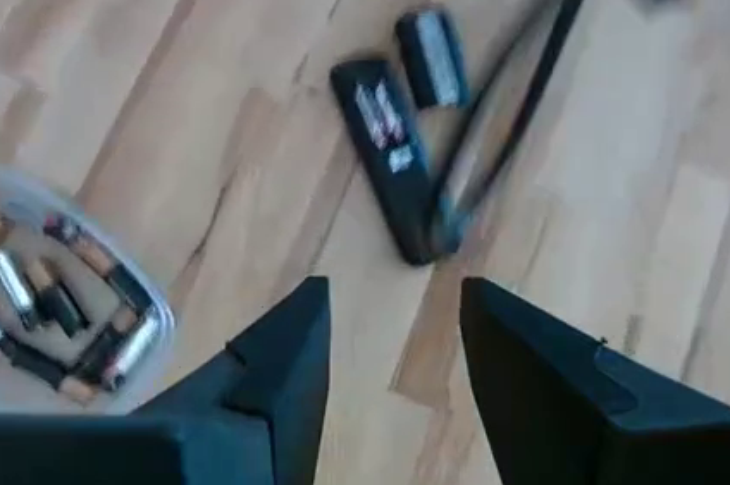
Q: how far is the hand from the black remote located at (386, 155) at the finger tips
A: 9.5 in
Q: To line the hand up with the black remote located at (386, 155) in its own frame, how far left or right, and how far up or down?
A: right by 0.4 in; down by 1.2 in
